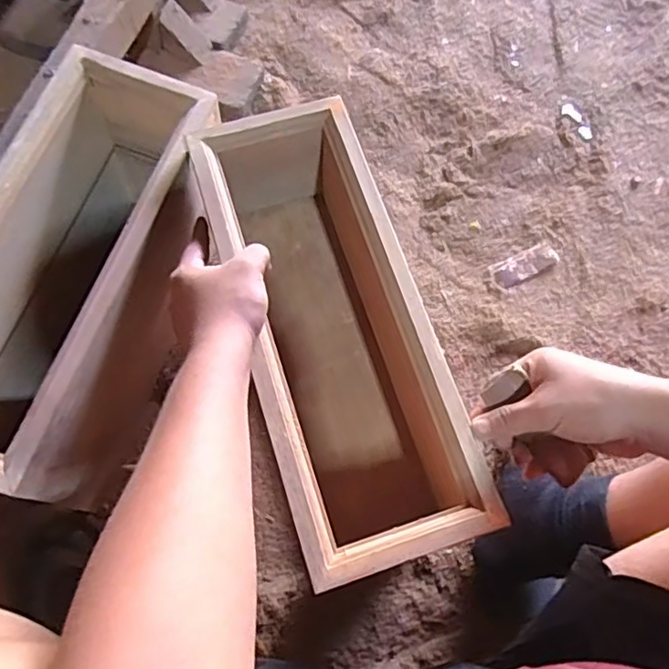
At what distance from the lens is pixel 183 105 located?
57.6 centimetres

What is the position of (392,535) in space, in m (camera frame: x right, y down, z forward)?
(0.041, 0.143, 0.436)

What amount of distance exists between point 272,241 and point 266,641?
40.4 centimetres

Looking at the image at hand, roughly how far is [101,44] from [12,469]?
1.373 feet

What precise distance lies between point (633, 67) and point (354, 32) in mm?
428

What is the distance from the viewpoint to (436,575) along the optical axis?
663mm

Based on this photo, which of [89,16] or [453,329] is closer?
[89,16]

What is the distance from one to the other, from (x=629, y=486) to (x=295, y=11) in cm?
77.0

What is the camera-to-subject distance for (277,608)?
634 mm

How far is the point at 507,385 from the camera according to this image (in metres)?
0.461

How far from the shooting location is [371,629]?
0.649 m

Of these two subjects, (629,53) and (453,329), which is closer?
(453,329)

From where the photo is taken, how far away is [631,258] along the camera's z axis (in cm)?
82.5

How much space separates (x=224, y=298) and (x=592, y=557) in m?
0.341

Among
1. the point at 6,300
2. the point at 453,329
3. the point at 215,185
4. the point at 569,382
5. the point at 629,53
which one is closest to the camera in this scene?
the point at 569,382

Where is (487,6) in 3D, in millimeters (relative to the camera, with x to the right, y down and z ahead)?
(237, -507, 943)

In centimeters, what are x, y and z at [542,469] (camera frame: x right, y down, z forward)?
(15.8, 10.3, 46.4)

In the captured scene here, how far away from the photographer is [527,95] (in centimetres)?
89.5

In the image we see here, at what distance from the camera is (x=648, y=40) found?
0.942m

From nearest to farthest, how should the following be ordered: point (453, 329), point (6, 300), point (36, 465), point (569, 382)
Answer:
point (569, 382), point (36, 465), point (6, 300), point (453, 329)

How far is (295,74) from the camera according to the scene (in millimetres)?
864

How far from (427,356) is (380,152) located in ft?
1.483

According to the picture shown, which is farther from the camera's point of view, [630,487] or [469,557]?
[469,557]
